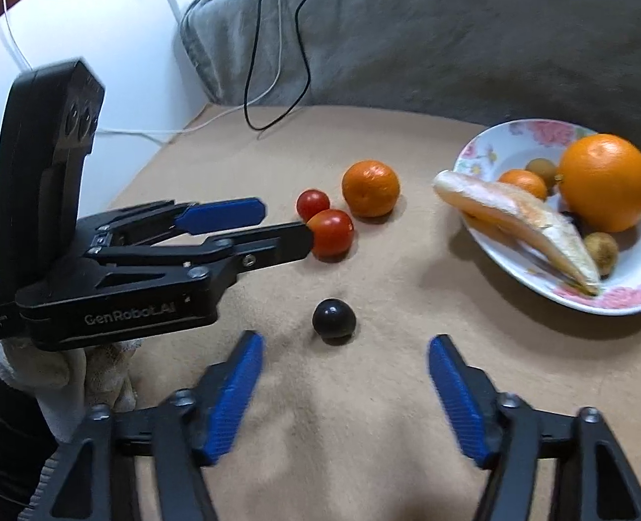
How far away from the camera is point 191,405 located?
7.1 centimetres

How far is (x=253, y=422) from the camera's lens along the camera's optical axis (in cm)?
15.0

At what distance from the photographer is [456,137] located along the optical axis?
0.25 m

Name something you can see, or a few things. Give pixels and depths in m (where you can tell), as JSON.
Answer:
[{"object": "dark berry", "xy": [334, 320], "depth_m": 0.159}, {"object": "big orange", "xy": [607, 181]}]

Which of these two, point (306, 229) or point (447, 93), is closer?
point (306, 229)

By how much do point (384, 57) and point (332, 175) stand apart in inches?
5.60

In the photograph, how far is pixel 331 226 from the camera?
0.632ft

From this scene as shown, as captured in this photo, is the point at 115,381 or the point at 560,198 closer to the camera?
the point at 115,381

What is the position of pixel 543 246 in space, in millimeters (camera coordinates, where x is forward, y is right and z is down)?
(128, 116, -7)

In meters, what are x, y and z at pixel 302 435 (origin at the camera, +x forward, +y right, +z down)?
(0.140, -0.010, 0.090)

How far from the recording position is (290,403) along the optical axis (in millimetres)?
153

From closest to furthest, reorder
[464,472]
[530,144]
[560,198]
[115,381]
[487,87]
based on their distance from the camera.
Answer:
1. [464,472]
2. [115,381]
3. [560,198]
4. [530,144]
5. [487,87]

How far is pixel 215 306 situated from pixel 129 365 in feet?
0.53

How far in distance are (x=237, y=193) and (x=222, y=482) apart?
0.25m

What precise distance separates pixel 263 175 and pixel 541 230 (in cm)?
24.9

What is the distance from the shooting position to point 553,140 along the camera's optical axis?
18.4cm

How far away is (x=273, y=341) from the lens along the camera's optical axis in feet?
0.59

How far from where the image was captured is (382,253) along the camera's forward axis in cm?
19.8
